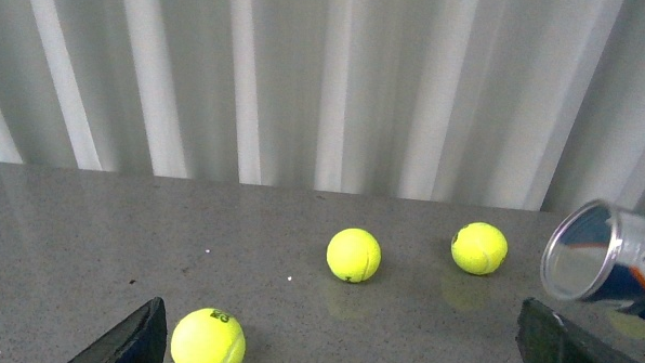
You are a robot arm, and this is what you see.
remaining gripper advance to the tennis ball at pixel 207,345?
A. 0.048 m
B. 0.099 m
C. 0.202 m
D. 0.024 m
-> C
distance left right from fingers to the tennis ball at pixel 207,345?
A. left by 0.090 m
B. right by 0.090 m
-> A
